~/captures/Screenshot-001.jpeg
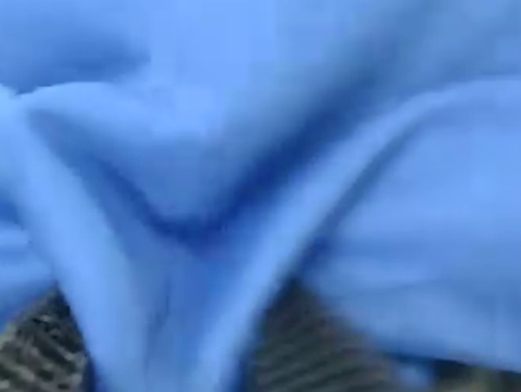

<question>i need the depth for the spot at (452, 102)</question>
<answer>Roughly 0.131m.</answer>
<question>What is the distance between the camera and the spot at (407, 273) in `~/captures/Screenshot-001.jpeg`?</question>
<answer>Roughly 0.130m.</answer>
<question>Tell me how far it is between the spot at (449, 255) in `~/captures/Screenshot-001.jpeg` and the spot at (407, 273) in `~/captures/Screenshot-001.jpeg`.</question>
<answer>Roughly 0.008m.</answer>
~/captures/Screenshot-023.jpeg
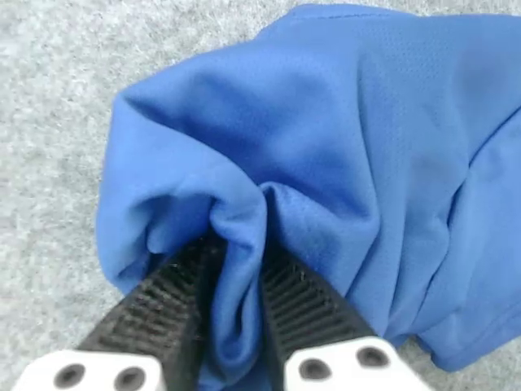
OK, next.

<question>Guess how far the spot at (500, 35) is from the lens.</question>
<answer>Roughly 0.146m.</answer>
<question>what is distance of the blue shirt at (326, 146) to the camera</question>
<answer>Roughly 0.115m.</answer>
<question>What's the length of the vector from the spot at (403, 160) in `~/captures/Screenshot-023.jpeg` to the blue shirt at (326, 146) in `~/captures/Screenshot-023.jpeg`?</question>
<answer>Roughly 0.032m.</answer>
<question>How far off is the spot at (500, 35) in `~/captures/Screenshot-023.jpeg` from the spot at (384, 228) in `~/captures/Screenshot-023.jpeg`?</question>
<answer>Roughly 0.094m.</answer>
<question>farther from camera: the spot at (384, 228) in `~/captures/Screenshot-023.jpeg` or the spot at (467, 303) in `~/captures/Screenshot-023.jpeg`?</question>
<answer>The spot at (467, 303) in `~/captures/Screenshot-023.jpeg`.</answer>
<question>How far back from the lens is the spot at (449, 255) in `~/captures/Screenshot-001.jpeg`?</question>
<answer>Roughly 0.128m.</answer>
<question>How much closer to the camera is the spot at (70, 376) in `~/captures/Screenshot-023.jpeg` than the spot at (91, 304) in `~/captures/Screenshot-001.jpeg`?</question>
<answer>0.037m.</answer>
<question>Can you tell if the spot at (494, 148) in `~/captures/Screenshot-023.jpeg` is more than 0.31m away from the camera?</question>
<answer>Nope.</answer>
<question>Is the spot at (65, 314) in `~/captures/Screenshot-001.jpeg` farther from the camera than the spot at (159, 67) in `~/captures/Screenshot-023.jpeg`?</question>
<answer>Nope.</answer>
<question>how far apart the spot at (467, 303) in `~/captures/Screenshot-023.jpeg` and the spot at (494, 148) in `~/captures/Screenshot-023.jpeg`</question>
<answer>Roughly 0.063m.</answer>
